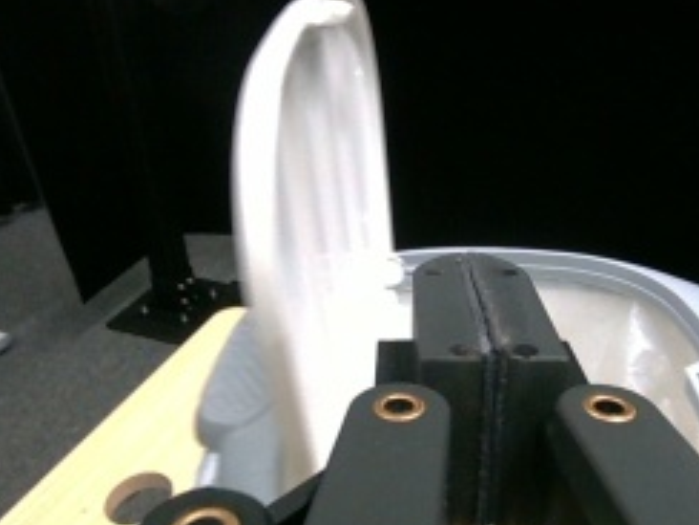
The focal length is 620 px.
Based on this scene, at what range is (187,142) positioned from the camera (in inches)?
71.32

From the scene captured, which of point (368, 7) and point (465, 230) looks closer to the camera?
point (368, 7)

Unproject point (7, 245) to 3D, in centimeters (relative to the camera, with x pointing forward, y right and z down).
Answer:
(231.4, -120.0, -6.1)

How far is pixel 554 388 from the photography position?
0.258 ft

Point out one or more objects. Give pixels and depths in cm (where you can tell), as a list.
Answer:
- lid [313,190]
- table [73,509]: 48.8 cm

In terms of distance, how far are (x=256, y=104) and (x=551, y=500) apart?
8.1 cm

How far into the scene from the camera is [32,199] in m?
2.591

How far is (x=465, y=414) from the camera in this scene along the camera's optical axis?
0.081m

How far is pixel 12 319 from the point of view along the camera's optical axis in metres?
1.906

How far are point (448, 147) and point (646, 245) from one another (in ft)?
1.638

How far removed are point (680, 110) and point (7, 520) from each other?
123.4cm

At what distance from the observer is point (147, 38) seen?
158.1cm

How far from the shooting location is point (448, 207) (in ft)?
5.019

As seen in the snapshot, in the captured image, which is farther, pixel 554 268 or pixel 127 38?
pixel 127 38

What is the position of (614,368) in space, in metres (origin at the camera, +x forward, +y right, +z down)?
(0.271, 0.120, 0.048)

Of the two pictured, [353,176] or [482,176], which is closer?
[353,176]

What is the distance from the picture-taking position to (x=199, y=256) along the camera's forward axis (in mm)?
2104

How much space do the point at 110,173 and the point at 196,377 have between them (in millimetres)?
1189
